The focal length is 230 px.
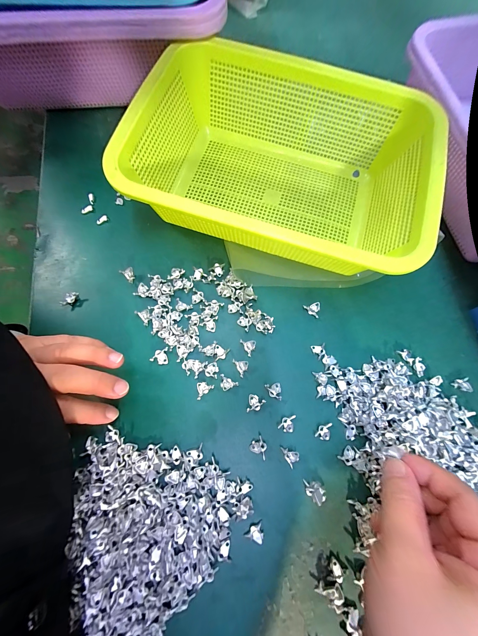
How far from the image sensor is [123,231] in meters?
0.252

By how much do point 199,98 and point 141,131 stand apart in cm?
10.8

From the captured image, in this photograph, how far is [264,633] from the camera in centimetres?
17.1

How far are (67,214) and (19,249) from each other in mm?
1144

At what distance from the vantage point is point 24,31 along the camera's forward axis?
0.203 m

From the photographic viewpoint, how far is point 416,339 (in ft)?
0.763

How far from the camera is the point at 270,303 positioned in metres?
0.238

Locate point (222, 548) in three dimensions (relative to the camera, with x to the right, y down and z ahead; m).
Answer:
(-0.013, 0.180, 0.181)

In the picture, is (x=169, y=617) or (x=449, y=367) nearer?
(x=169, y=617)

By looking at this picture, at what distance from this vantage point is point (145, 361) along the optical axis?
21.7cm

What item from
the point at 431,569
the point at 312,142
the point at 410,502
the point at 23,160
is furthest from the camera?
the point at 23,160

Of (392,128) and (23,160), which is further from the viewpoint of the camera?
(23,160)

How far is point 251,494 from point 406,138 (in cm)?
36.4

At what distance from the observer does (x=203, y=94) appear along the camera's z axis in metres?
0.255

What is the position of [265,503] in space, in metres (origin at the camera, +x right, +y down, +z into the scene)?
(0.022, 0.154, 0.192)

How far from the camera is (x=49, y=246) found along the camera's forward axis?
0.790 feet

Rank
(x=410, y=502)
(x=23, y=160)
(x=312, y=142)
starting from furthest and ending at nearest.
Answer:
(x=23, y=160) → (x=312, y=142) → (x=410, y=502)

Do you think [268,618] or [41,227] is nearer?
[268,618]

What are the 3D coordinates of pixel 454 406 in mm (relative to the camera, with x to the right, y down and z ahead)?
(194, 79, 209)

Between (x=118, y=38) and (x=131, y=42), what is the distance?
0.011 m

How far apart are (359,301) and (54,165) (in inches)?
14.82

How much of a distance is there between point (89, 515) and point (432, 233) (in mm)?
342

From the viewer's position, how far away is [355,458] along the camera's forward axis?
19.9 centimetres
